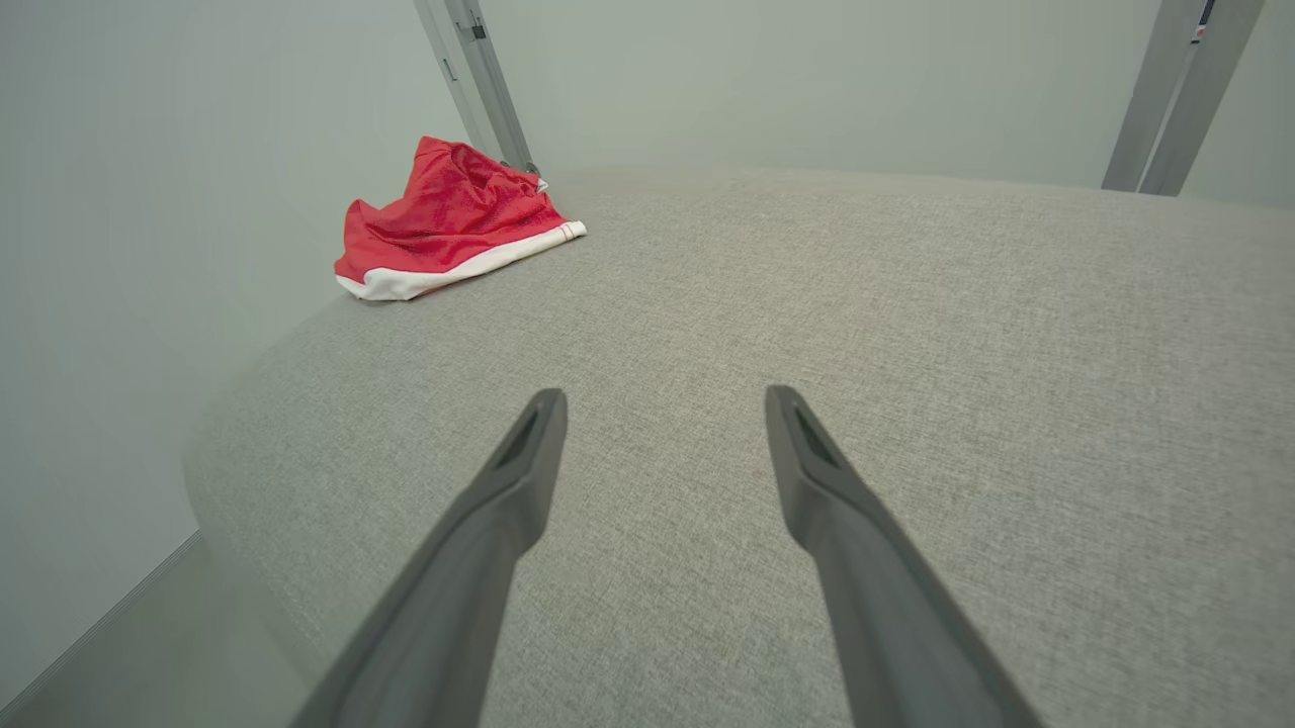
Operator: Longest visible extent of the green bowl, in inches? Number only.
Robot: Green bowl not found
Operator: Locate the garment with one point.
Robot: 446,218
